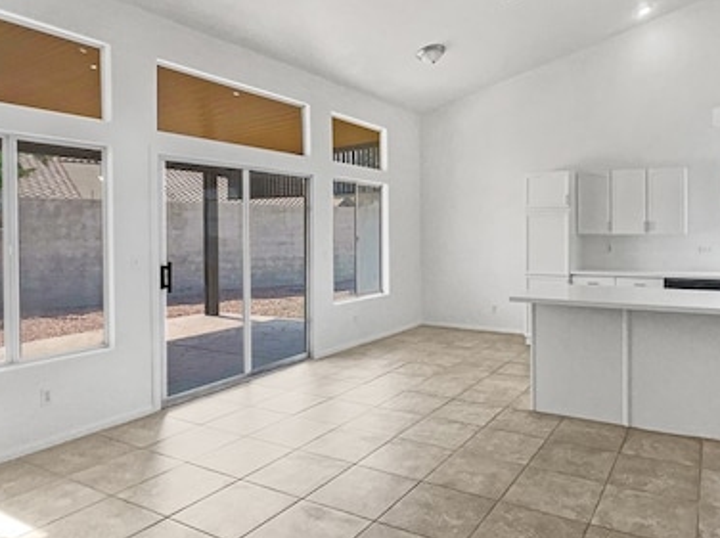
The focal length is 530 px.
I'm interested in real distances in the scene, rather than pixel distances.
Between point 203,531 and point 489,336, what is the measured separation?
5.47 metres

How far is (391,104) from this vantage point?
785 centimetres

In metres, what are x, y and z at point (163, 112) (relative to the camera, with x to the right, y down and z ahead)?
(-1.61, -1.31, 4.86)

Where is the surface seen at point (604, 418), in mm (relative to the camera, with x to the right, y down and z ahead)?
(1891, 1153, 3784)

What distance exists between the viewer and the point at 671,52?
618 centimetres

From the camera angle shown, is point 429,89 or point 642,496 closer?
point 642,496

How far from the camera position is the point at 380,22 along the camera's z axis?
538 cm

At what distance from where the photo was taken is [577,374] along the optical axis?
12.9ft

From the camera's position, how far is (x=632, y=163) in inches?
258

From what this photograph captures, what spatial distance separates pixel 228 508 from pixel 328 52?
4.67 m

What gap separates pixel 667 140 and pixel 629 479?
5.00 meters

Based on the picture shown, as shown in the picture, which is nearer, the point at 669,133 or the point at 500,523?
the point at 500,523

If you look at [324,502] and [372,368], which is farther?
[372,368]

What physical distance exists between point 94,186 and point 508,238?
5.34m

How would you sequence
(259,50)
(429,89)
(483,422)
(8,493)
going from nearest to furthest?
(8,493), (483,422), (259,50), (429,89)

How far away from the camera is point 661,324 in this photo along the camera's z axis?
11.6 feet

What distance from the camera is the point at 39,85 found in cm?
405

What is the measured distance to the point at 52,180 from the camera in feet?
13.7

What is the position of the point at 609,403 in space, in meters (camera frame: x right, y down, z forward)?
(1.93, 1.03, 3.77)

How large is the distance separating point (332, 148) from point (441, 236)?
2479 millimetres

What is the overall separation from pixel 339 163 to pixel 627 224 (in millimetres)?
3686

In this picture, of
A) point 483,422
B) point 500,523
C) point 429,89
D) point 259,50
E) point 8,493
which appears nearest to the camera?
point 500,523

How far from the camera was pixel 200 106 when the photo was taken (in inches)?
203
